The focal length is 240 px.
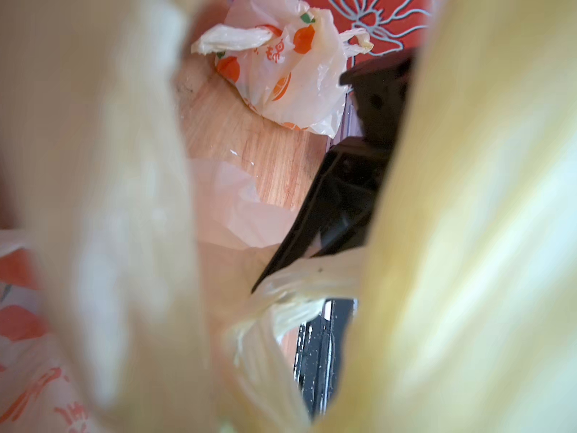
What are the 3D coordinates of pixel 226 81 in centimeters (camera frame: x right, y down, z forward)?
(-10.3, -21.4, 41.3)

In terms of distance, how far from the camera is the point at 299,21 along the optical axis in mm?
332

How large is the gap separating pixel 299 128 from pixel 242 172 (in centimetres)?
12.8

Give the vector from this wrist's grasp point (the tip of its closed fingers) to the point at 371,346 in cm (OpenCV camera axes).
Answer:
(1.1, -2.0, -4.2)

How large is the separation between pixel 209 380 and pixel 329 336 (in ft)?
1.200

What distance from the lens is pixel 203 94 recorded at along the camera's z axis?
0.378m

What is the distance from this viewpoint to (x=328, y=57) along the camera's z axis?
33.1 centimetres

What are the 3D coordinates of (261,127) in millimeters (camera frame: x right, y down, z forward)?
(-46, -150, 433)

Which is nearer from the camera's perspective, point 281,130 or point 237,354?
point 237,354

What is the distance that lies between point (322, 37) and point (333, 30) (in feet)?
0.052

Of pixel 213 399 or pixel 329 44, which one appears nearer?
pixel 213 399

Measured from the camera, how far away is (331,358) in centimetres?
39.0

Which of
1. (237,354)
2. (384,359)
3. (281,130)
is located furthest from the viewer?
(281,130)

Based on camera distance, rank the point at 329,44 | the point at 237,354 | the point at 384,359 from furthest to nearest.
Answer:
the point at 329,44, the point at 237,354, the point at 384,359

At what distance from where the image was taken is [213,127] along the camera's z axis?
1.228ft

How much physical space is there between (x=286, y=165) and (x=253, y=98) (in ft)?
0.388

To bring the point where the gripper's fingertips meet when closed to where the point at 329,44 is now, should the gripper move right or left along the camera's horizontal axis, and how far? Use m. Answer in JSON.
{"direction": "right", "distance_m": 0.050}

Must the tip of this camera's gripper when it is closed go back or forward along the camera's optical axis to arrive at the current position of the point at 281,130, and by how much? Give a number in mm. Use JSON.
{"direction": "forward", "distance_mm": 367}

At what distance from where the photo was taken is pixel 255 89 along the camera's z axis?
38.2cm

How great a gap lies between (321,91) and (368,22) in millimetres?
306

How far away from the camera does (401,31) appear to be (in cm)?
51.3

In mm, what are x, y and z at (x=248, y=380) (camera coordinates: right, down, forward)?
(-11, 44, 72)

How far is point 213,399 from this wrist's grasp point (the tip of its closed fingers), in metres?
0.039

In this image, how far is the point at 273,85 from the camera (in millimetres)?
371

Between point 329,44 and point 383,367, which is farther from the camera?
point 329,44

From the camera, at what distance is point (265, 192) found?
40.0 centimetres

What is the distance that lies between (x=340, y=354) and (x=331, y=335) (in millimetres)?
33
